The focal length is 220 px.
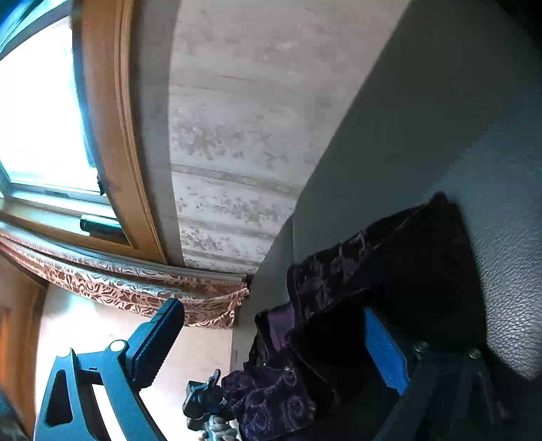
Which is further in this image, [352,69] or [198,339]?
[198,339]

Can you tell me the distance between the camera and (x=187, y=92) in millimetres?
263

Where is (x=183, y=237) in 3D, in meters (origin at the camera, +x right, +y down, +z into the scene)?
(-0.239, 0.043, 0.554)

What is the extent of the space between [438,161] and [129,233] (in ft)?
2.258

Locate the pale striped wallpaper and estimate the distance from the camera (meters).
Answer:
(234, 148), 0.352 meters

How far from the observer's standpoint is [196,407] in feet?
0.901

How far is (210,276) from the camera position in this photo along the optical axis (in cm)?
67.3

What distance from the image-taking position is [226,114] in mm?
299

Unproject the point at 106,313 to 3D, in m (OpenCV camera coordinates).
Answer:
(-1.362, 0.737, 1.277)

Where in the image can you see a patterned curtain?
[128, 289]

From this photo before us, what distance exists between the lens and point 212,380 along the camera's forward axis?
36.5 centimetres

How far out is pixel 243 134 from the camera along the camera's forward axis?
0.329m

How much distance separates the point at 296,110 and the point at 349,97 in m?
0.082

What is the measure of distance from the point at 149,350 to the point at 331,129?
0.345m

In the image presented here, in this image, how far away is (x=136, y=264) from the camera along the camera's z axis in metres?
0.623

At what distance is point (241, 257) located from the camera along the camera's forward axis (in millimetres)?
618

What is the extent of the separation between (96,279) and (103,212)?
0.264 metres

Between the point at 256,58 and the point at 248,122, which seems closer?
the point at 256,58

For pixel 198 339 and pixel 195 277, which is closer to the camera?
pixel 195 277
